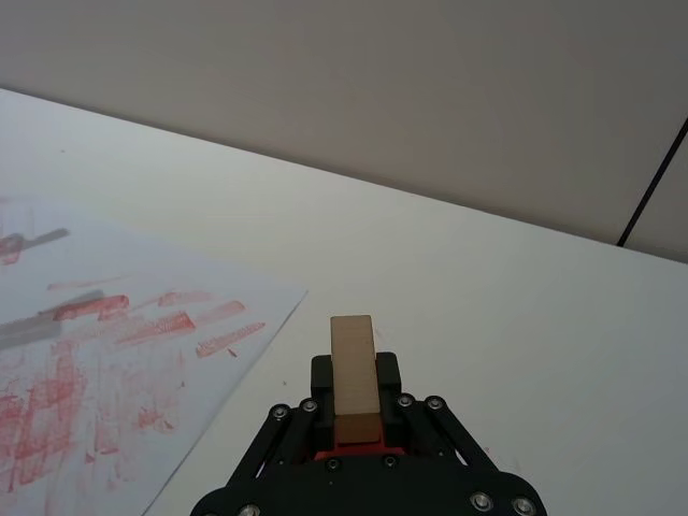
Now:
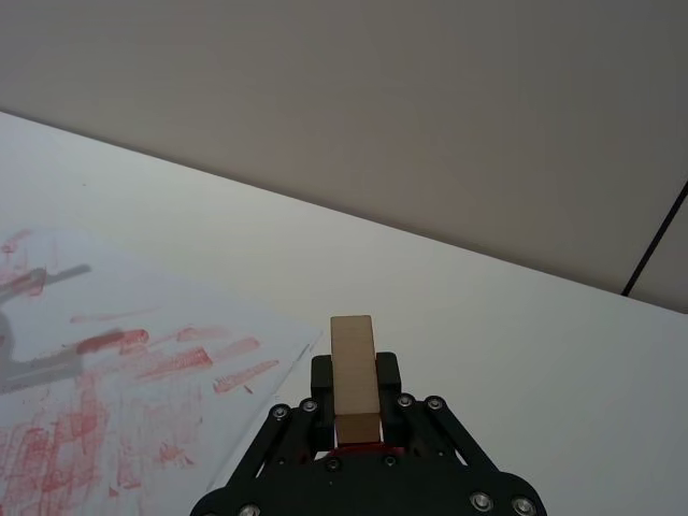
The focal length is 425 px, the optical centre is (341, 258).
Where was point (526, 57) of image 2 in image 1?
out of view
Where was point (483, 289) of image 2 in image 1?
[479, 248]
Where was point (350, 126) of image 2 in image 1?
[338, 79]
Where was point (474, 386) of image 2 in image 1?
[469, 346]
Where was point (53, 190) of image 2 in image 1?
[31, 157]
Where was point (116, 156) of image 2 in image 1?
[97, 122]
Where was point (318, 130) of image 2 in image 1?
[305, 85]
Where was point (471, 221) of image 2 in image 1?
[467, 178]
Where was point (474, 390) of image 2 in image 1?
[469, 350]
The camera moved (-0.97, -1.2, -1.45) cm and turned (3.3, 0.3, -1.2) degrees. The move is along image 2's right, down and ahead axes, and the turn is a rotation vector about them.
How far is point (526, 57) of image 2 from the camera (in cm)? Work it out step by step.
Match in image 1: out of view, so can't triangulate
Depth by eye ≈ 28.8 cm
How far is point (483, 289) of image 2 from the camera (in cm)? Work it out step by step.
Match in image 1: (479, 248)
Lens distortion: small
With the camera's turn undone = (479, 248) rotated by (-3.3, -0.3, 1.2) degrees = (477, 275)
Disparity in y = 275 − 289 = -14 px
Pixels from centre = 275 − 258 = 17 px
Depth = (focal length × move down − pixels from centre × move ahead) ÷ disparity = (425 × (-1.2) − 17 × (-1.45)) ÷ (-14) = (-510 − (-24.65)) ÷ (-14) = -485.35 ÷ (-14) = 34.7 cm
